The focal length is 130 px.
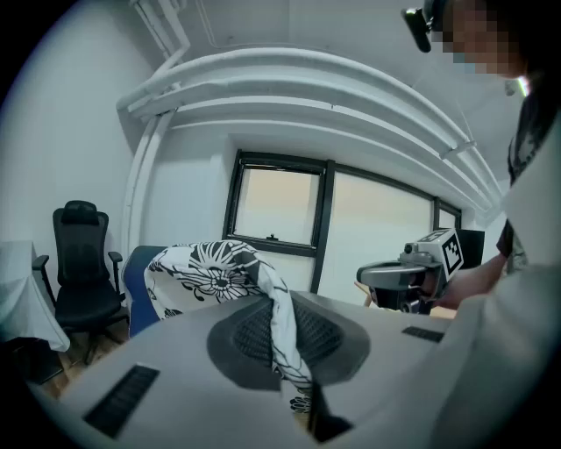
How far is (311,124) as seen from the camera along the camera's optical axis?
0.938 m

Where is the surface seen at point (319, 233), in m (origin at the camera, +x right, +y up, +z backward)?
(0.353, -0.086, -1.170)

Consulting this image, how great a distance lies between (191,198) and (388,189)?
6.471ft

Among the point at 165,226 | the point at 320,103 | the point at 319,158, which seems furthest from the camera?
the point at 319,158

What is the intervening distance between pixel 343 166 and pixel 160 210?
71.25 inches

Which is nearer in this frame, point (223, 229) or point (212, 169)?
point (212, 169)

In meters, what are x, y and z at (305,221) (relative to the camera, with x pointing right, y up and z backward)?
(0.244, 0.027, -1.281)

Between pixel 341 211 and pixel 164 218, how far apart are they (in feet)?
5.440

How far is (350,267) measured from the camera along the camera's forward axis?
3.967 ft

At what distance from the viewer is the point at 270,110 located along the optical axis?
909 mm

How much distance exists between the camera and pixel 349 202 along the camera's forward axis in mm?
1226

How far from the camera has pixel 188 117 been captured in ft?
3.024

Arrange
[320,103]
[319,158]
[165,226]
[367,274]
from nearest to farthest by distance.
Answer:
[367,274] → [320,103] → [165,226] → [319,158]

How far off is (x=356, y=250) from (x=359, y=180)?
72.9 centimetres

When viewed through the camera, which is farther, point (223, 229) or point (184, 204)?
point (223, 229)

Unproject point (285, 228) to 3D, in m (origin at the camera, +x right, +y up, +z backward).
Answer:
(0.047, -0.041, -1.285)

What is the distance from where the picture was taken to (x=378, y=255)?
1211 millimetres

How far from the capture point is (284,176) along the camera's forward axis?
1.285 m

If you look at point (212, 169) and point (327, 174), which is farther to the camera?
point (327, 174)

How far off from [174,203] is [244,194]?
2.162ft

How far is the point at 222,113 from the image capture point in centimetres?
93.9

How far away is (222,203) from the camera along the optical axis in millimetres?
1103

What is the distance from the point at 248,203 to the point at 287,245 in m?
0.569
